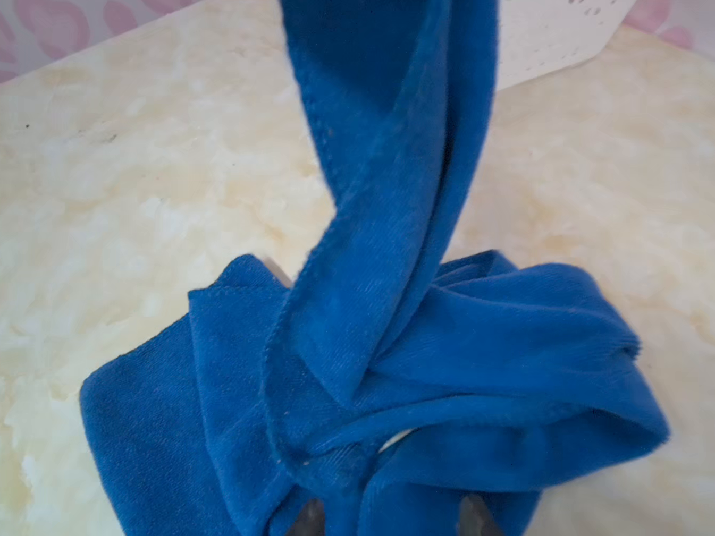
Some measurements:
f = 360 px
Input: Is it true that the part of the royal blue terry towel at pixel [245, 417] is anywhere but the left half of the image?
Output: no
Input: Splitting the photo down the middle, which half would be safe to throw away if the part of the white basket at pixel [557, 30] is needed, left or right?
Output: left
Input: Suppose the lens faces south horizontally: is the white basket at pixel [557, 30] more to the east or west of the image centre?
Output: west
